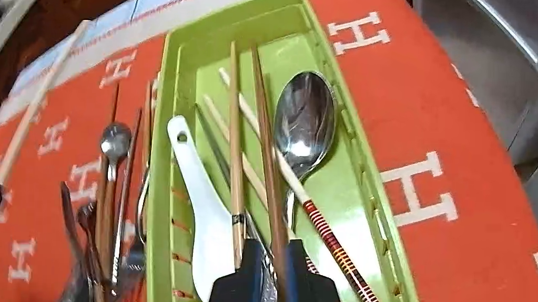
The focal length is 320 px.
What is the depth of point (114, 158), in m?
0.255
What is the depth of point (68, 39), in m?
0.492
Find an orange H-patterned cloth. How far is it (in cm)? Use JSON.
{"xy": [479, 262], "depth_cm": 14.2}
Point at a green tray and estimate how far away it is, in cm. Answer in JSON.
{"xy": [281, 23], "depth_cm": 25.6}
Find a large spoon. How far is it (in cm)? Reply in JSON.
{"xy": [304, 121], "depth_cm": 19.1}
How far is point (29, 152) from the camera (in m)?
0.333
